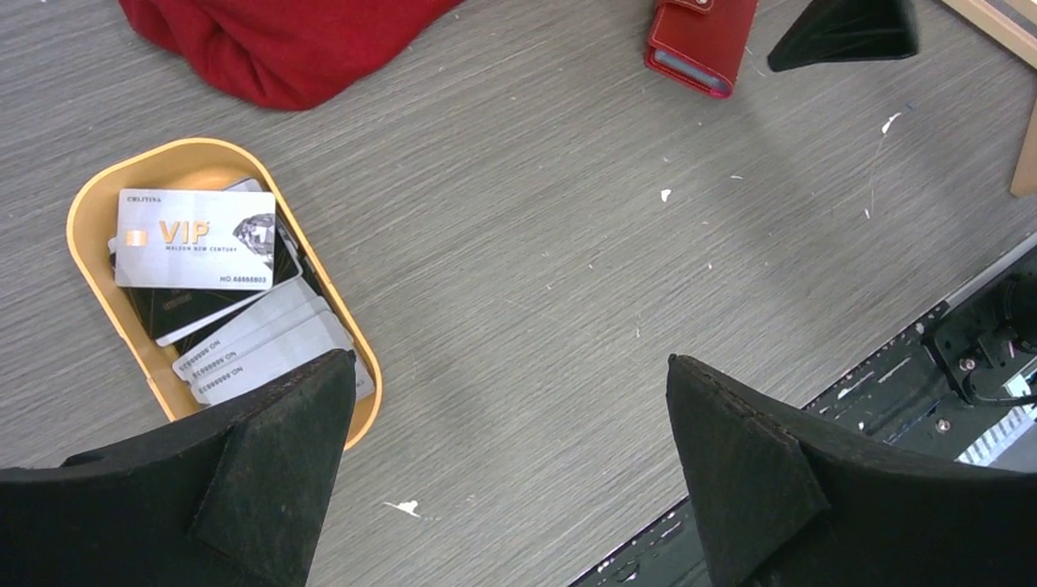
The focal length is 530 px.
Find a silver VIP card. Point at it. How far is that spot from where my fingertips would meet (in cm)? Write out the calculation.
Where the fingertips would meet: at (509, 360), depth ≈ 14.9 cm
Silver VIP card: at (196, 235), depth ≈ 28.7 cm
Ahead = object depth - fingertip depth = 28.7 - 14.9 = 13.8 cm
Right of the fingertips ≈ -17.4 cm
Down from the fingertips ≈ -5.1 cm
Straight-line distance = sqrt(ahead^2 + right^2 + down^2) = sqrt(13.8^2 + (-17.4)^2 + (-5.1)^2) = 22.8 cm
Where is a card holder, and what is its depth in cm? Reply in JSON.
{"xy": [700, 27], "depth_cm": 39.5}
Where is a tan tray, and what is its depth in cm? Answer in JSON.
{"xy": [196, 164], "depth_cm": 29.8}
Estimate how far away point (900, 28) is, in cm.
28.0
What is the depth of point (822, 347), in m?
0.406
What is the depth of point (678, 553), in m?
0.357
